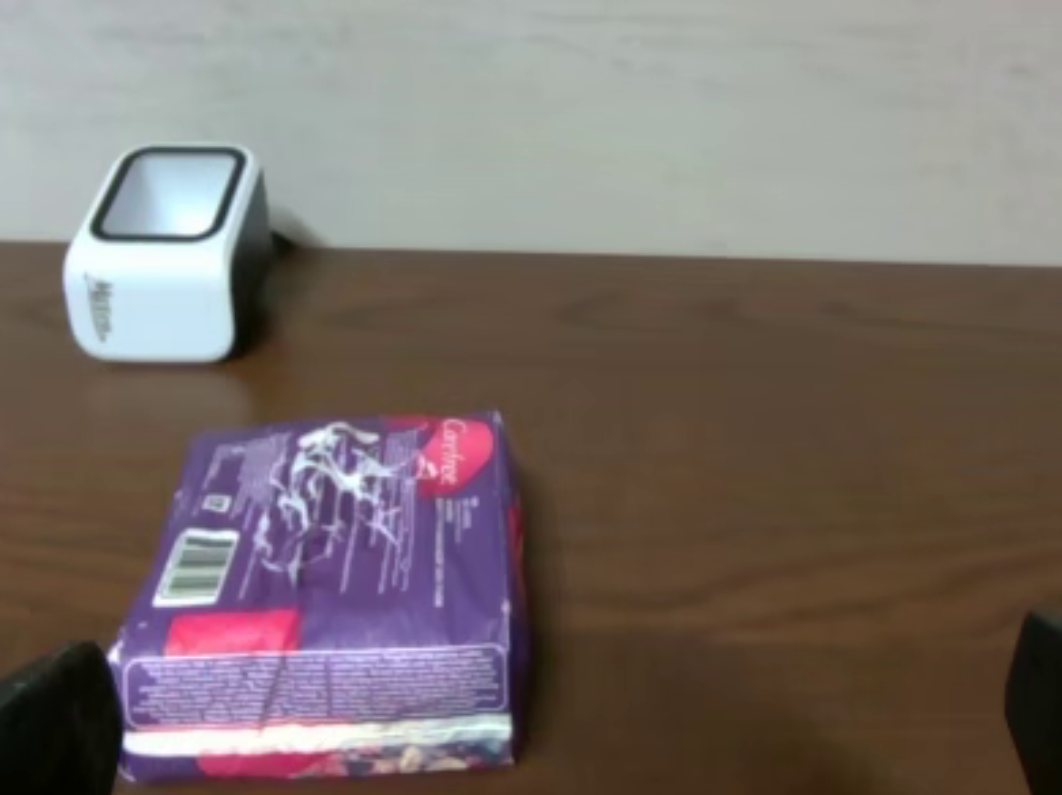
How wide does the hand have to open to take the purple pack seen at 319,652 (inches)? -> Around 4.4 in
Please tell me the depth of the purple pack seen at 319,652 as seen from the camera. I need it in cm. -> Around 24.2 cm
